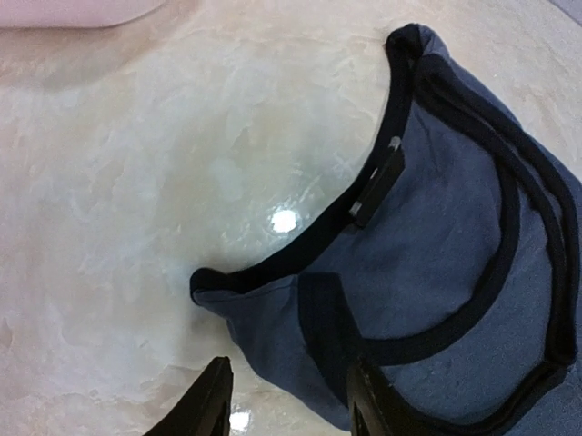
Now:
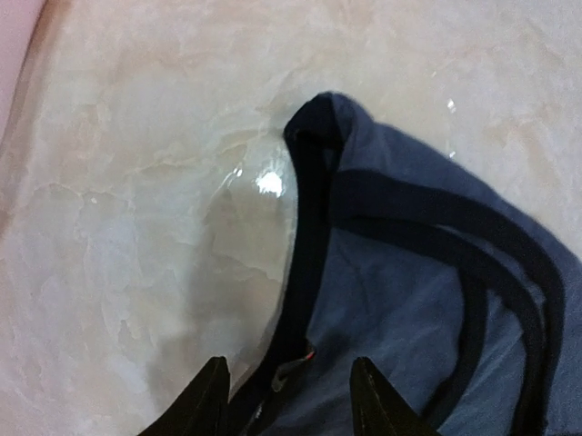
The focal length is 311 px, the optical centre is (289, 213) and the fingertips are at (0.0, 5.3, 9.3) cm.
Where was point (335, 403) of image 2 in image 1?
[407, 246]
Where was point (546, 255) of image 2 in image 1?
[557, 173]
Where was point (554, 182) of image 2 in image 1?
[562, 142]
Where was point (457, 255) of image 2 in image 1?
[493, 144]
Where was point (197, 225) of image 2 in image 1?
[329, 76]
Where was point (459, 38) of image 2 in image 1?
[494, 34]
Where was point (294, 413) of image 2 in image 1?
[373, 243]
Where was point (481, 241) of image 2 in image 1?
[509, 142]
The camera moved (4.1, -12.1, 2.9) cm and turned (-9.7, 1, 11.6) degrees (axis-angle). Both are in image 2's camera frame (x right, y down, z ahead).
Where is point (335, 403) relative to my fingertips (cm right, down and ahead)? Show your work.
Match in image 1: (407, 246)
Lens distortion: too large to triangulate
Estimated depth ~ 13.6 cm
Right of the camera ~ 2.3 cm
Down from the camera ~ 9.6 cm
Offset = (right, down, depth) - fingertips = (2.3, 9.6, 13.6) - (0.0, 5.3, 9.3) = (2.3, 4.3, 4.3) cm
Between the fingers? no
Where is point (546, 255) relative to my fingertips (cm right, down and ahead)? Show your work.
Match in image 1: (557, 173)
Lens distortion: too large to triangulate
Estimated depth ~ 14.2 cm
Right of the camera ~ 15.5 cm
Down from the camera ~ 2.5 cm
Offset = (right, down, depth) - fingertips = (15.5, 2.5, 14.2) - (0.0, 5.3, 9.3) = (15.5, -2.8, 4.9) cm
Between the fingers? no
